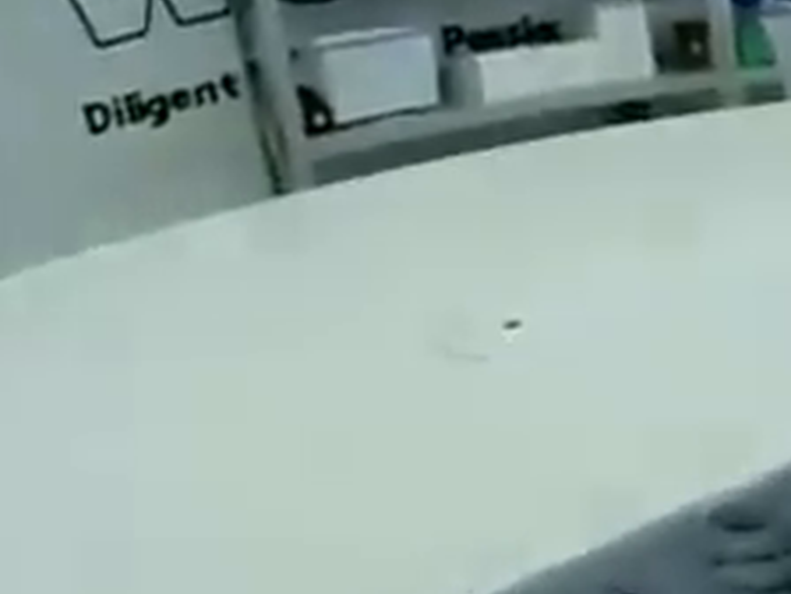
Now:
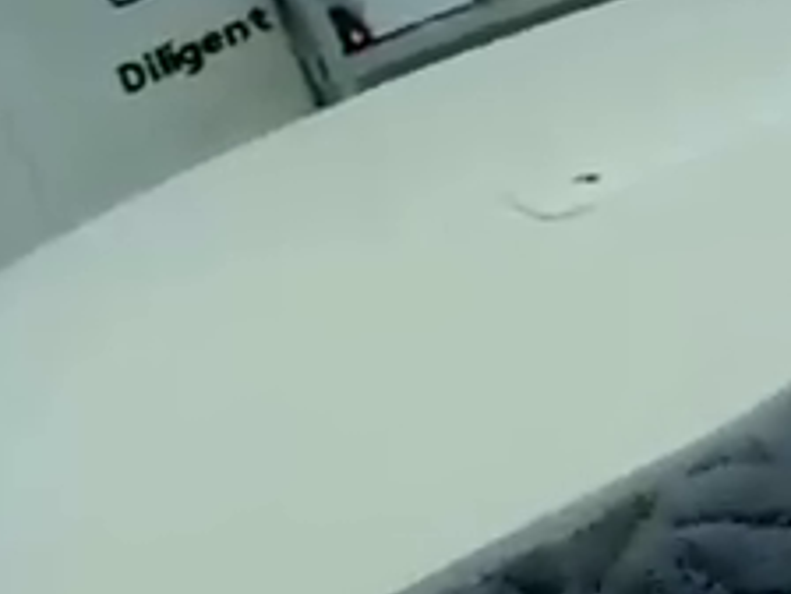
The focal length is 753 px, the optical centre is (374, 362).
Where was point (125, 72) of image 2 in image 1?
[91, 111]
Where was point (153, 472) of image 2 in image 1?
[115, 522]
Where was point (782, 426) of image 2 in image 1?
[641, 554]
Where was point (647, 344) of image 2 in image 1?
[539, 479]
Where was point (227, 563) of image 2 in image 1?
out of view
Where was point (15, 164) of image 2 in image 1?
out of view
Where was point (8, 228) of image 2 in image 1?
out of view
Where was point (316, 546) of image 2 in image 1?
out of view
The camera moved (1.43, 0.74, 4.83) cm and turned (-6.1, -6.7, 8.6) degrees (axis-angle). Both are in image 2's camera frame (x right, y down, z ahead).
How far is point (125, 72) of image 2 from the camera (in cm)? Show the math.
Match in image 1: (91, 111)
Lens distortion: too large to triangulate
Depth by eye ~ 224.0 cm
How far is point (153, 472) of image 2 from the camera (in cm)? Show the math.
Match in image 1: (115, 522)
Lens distortion: too large to triangulate
Depth by eye ~ 23.7 cm
